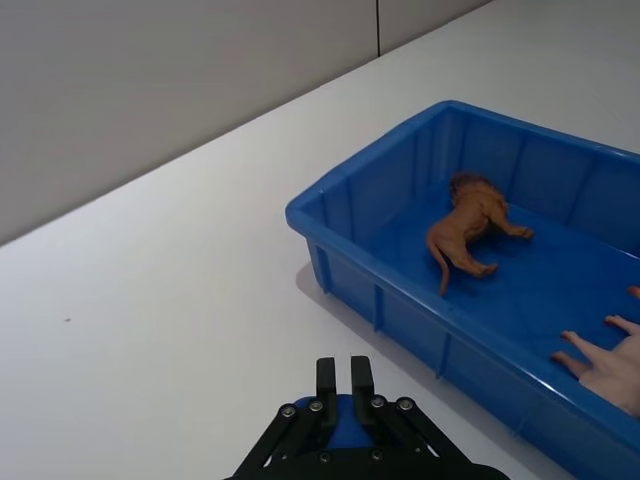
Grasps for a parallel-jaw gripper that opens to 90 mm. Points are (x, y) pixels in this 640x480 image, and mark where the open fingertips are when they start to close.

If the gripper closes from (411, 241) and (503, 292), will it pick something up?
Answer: Yes

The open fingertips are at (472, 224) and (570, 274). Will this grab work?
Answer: No

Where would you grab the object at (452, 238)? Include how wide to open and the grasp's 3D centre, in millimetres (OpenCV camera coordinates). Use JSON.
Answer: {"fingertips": [[415, 232], [547, 253]], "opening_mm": 90, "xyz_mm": [112, 6, 282]}

